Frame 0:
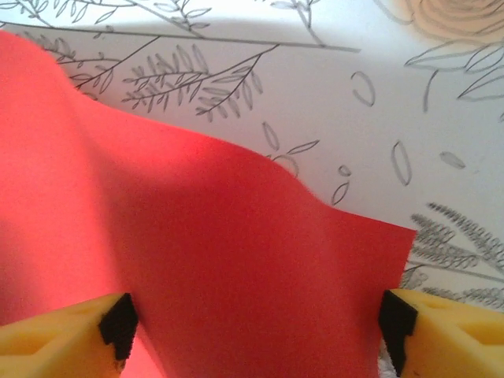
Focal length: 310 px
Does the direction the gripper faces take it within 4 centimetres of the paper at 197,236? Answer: Yes.
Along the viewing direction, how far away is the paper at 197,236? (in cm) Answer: About 10.0 centimetres.
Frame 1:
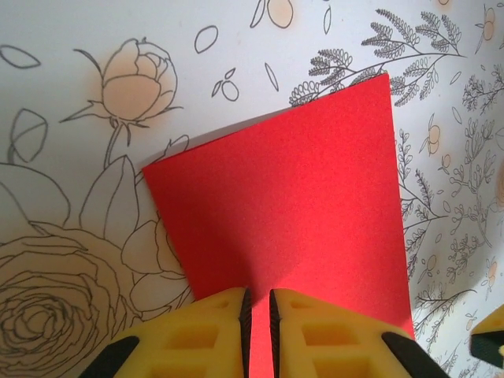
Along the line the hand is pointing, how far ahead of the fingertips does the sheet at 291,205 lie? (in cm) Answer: About 1.9 centimetres.
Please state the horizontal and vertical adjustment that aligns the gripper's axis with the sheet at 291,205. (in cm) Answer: 1.0 centimetres to the right, 2.3 centimetres up.
